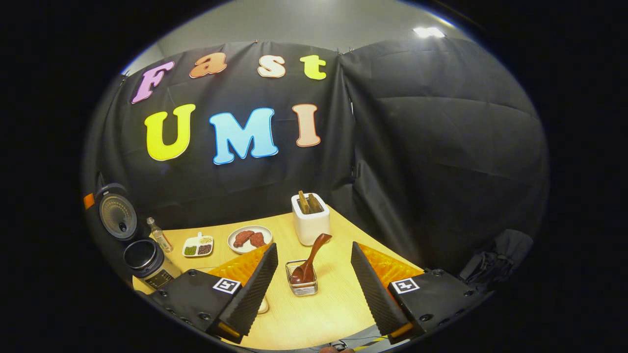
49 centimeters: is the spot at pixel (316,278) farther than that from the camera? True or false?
False.

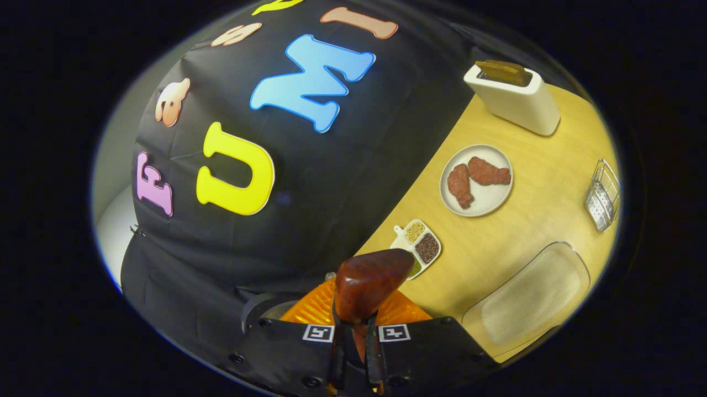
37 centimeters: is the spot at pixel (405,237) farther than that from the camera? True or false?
True.

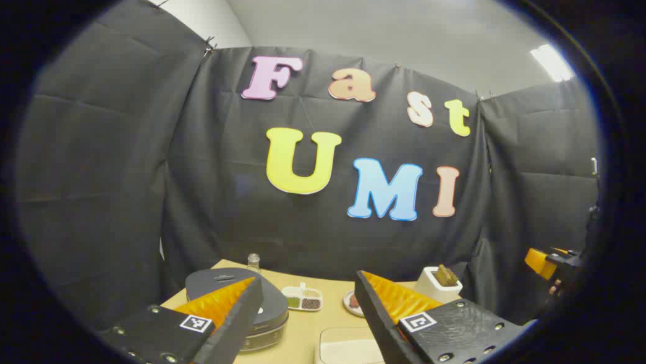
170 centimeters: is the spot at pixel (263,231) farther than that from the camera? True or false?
False.

